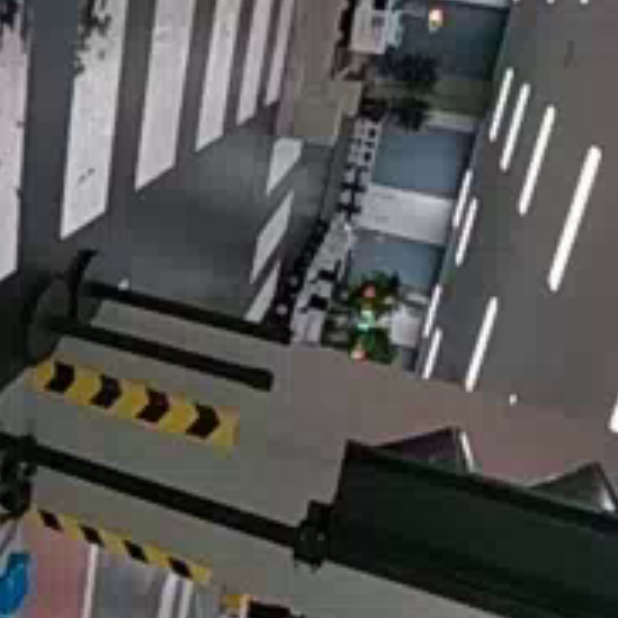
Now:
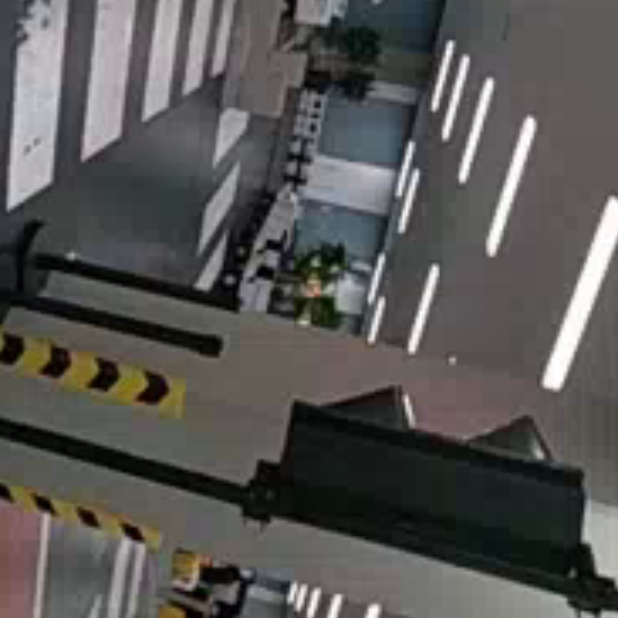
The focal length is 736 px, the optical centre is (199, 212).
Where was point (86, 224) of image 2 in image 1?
[139, 252]
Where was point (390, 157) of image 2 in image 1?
[446, 186]
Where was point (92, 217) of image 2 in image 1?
[146, 245]
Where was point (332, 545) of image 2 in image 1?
[386, 593]
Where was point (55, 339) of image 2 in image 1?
[106, 368]
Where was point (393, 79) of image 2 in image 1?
[449, 107]
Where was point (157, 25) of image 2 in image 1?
[211, 54]
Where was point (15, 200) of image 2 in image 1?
[69, 228]
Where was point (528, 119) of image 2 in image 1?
[593, 150]
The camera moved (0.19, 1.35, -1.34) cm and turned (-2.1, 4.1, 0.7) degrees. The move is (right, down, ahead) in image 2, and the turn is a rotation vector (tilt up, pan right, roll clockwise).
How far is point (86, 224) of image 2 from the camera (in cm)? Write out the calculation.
Same point in image 1: (139, 252)
Lens distortion: small
Corrected for the turn = (139, 252) rotated by (2.1, -4.1, -0.7) degrees = (86, 226)
Disparity in y = 226 - 224 = 2 px, too small to triangulate
Depth: about 370.7 cm
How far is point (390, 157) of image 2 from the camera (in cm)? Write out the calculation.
Same point in image 1: (446, 186)
Lens distortion: small
Corrected for the turn = (446, 186) rotated by (2.1, -4.1, -0.7) degrees = (389, 157)
Disparity in x = 389 - 390 = -1 px, too small to triangulate
Depth: about 1489.9 cm
